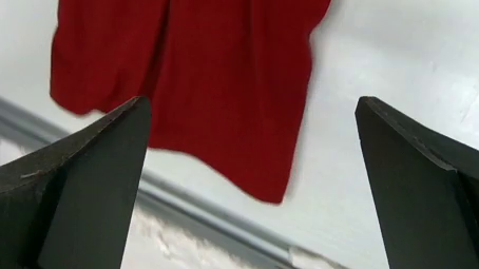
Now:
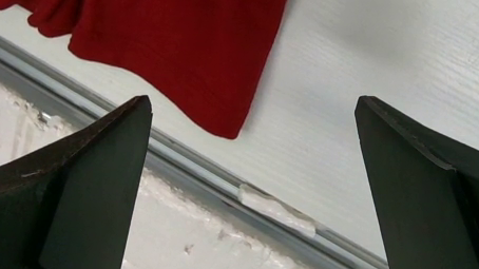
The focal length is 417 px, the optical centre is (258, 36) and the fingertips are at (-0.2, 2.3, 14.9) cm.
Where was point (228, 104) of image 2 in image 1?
[270, 173]
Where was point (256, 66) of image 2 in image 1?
[290, 139]
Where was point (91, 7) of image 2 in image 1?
[157, 107]
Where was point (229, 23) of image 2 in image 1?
[265, 108]
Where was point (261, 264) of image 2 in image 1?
out of view
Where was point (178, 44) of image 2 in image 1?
[226, 128]
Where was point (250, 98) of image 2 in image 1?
[288, 167]
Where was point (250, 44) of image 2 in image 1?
[283, 123]
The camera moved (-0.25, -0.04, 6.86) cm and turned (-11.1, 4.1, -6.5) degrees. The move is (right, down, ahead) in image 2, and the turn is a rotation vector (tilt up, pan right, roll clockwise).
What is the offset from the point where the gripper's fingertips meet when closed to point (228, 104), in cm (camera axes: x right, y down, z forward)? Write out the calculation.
Same point in image 1: (270, 173)
Lens distortion: small, but there's too little parallax to triangulate reliably
Depth by eye: about 25.6 cm
Right of the camera = (x - centre x) * depth / focal length = (228 - 258) * 25.6 / 417 = -1.8 cm
Down from the camera = (y - centre y) * depth / focal length = (104 - 36) * 25.6 / 417 = 4.2 cm
From the fingertips = (right, down, depth) - fingertips = (-1.8, 4.2, 25.6) - (-0.2, 2.3, 14.9) = (-1.6, 1.9, 10.7) cm
Between the fingers? no
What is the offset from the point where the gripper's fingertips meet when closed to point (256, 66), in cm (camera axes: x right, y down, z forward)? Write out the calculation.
Same point in image 1: (290, 139)
Lens distortion: small
Corrected for the turn = (290, 139) rotated by (11.1, -4.1, 6.5) degrees = (253, 57)
Disparity in y = 57 - 66 = -9 px, too small to triangulate
Depth by eye: about 24.7 cm
Right of the camera = (x - centre x) * depth / focal length = (256 - 258) * 24.7 / 417 = -0.1 cm
Down from the camera = (y - centre y) * depth / focal length = (66 - 36) * 24.7 / 417 = 1.8 cm
From the fingertips = (right, down, depth) - fingertips = (-0.1, 1.8, 24.7) - (-0.2, 2.3, 14.9) = (0.1, -0.5, 9.8) cm
Between the fingers? no
